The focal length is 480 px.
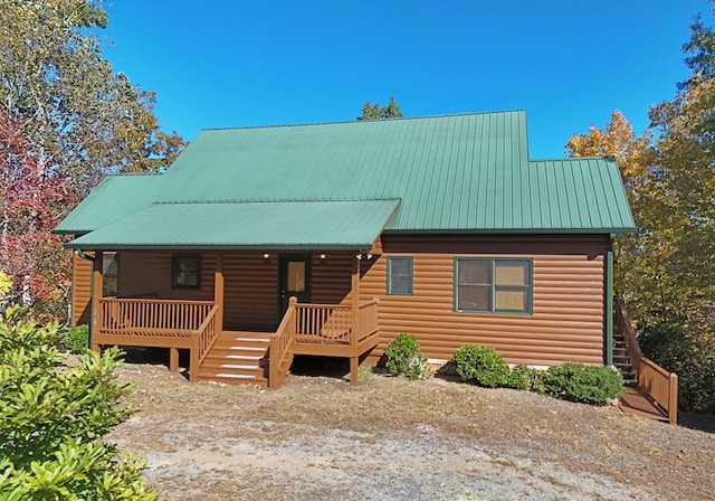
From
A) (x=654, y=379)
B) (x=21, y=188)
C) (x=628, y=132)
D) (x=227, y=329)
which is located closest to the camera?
(x=654, y=379)

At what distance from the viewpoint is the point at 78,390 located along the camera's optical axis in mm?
2908

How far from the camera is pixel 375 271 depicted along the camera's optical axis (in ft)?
41.2

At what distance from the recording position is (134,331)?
38.3 ft

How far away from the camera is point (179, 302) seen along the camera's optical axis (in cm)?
1159

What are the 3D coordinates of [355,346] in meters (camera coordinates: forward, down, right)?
(10.59, 2.11, -0.04)

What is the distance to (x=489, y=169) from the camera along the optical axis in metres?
13.4

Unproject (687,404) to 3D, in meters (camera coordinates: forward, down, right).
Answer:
(12.41, 3.98, 8.55)

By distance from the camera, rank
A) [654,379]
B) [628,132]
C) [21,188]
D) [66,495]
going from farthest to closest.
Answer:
1. [628,132]
2. [21,188]
3. [654,379]
4. [66,495]

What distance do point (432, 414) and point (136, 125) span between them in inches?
877

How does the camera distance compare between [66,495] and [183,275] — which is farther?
[183,275]

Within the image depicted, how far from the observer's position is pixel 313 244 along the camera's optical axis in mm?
10469

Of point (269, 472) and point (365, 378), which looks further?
point (365, 378)

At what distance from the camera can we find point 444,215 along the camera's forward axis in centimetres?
1215

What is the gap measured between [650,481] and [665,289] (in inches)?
527

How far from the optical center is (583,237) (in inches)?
442

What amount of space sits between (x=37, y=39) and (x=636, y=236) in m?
24.7

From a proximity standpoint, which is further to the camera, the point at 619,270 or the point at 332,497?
the point at 619,270

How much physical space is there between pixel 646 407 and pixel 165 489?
30.2 ft

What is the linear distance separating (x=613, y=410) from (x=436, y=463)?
5.14 metres

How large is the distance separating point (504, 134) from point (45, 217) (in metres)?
16.3

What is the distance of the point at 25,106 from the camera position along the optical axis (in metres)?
20.3

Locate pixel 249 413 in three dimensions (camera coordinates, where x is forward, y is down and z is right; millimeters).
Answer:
(8500, 2883, -1912)
